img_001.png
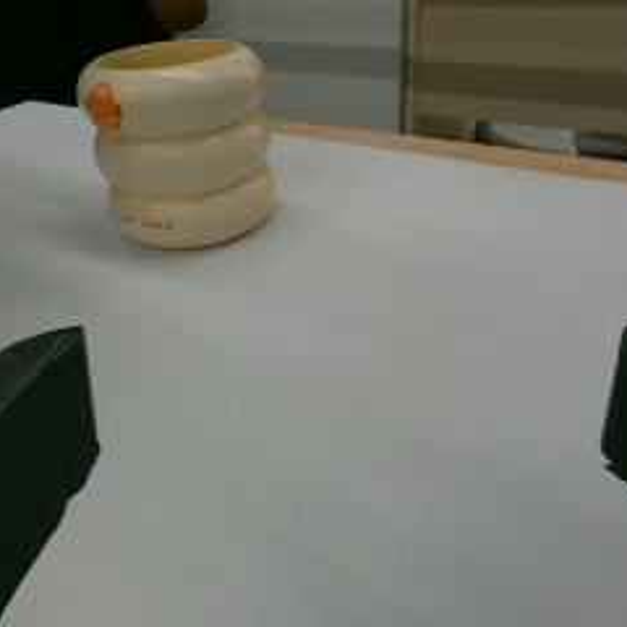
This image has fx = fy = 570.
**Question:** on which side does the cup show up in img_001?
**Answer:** left

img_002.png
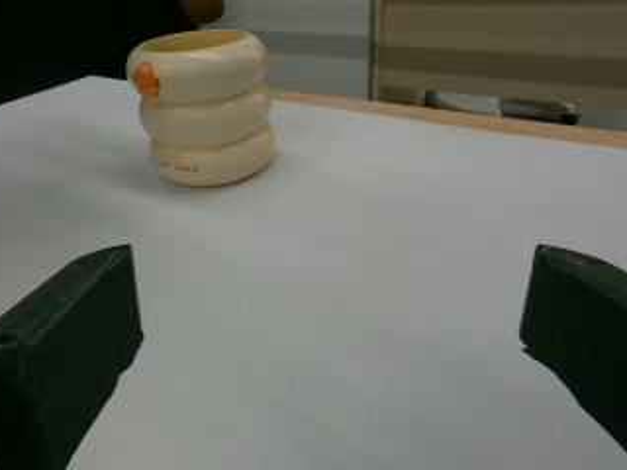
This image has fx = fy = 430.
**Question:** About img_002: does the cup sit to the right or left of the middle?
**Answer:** left

